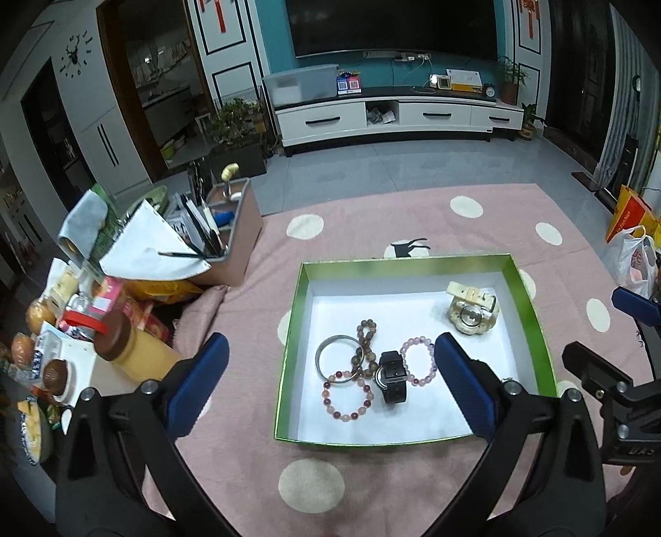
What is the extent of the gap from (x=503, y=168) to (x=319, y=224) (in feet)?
5.33

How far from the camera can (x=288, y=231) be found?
0.47 meters

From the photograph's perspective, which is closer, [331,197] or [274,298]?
[274,298]

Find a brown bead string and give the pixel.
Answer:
(365,343)

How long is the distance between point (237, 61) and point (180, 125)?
186.0cm

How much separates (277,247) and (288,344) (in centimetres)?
23.4

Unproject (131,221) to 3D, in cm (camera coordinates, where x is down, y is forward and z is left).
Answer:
(-7.2, 34.6, 35.3)

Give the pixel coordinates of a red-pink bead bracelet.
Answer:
[349, 398]

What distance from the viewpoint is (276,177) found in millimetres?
1557

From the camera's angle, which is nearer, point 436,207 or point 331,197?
point 436,207

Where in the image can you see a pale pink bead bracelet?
(419,361)

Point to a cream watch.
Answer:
(473, 307)

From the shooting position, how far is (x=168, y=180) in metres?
1.98

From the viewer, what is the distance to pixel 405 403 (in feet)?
0.80

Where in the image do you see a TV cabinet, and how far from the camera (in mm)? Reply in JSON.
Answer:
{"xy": [396, 119], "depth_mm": 1585}

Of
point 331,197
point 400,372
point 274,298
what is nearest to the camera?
point 400,372

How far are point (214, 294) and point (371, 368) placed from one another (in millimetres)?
255

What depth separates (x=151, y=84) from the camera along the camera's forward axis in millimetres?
2312

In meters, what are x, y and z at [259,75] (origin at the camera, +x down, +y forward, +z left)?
(-1.383, 1.462, 0.529)

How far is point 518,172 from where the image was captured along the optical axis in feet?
4.39

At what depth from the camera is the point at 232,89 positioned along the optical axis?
150.5 centimetres

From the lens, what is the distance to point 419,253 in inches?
15.40

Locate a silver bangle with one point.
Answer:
[336,359]
